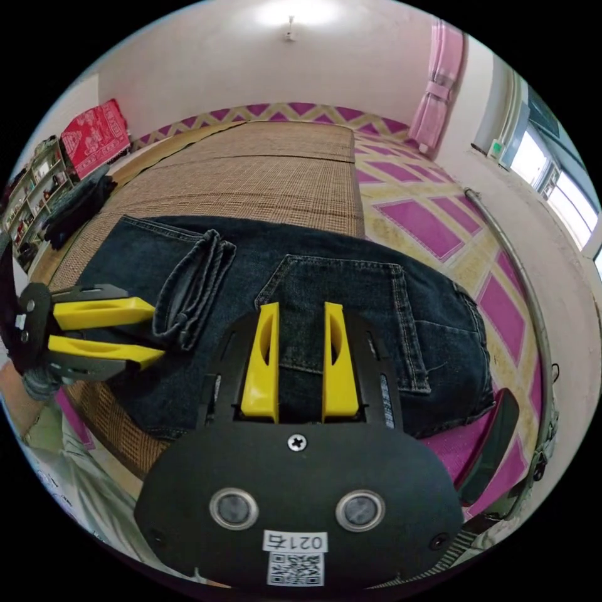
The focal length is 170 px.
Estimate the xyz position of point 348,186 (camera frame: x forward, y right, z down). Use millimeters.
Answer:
(342, 105, -270)

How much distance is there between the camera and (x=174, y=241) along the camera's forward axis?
8.98 inches

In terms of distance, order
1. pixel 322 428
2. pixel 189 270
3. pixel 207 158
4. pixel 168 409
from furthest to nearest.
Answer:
pixel 207 158
pixel 189 270
pixel 168 409
pixel 322 428

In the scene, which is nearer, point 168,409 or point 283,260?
point 168,409

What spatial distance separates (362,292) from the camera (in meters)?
0.185

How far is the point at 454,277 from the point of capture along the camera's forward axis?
0.246m

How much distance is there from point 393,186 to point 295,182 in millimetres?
295

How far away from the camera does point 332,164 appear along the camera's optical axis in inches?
16.48

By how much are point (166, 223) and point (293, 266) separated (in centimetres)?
26.5

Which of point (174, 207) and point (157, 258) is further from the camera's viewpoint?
point (174, 207)

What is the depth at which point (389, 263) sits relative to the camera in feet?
0.660

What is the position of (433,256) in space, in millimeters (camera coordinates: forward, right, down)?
(265, 241, -90)

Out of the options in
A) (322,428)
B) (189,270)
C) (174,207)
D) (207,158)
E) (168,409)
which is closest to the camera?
(322,428)

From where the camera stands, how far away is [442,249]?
280mm

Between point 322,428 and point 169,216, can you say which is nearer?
point 322,428

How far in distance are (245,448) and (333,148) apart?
0.855 m

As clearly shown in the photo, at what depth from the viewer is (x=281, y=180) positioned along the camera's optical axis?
0.343 metres

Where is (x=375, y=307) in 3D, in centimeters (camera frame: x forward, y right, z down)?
(17.7, 7.7, 0.3)

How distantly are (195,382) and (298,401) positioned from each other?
98mm

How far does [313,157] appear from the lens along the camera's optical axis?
451mm

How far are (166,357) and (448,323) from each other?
12.03 inches

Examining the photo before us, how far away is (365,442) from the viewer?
0.043 metres

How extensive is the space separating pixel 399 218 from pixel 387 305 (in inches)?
9.96
